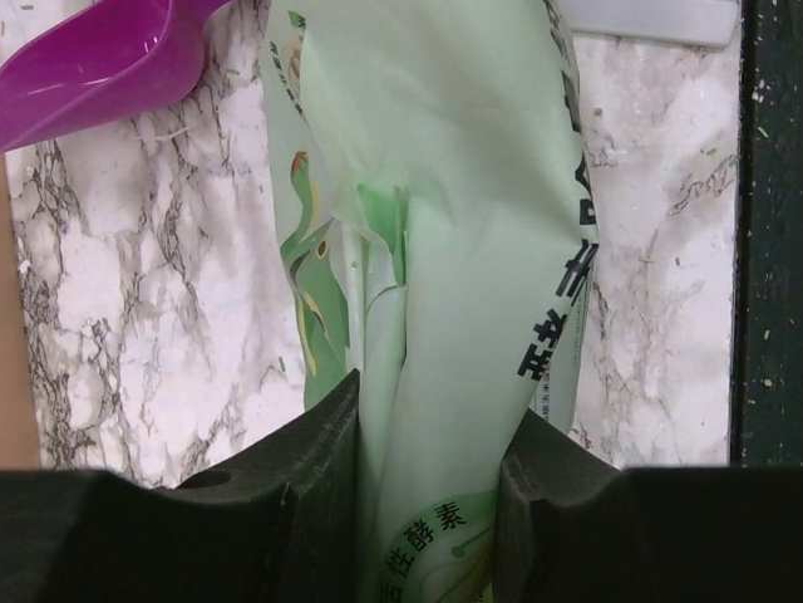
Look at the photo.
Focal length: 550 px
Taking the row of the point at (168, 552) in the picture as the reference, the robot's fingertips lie above it.
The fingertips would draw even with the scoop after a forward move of 18.5 centimeters.
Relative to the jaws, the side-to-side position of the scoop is 18.2 centimeters left.
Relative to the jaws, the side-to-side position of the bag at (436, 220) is 0.4 centimeters right.
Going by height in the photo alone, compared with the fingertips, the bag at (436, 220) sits higher.
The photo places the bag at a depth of 9.2 centimeters.
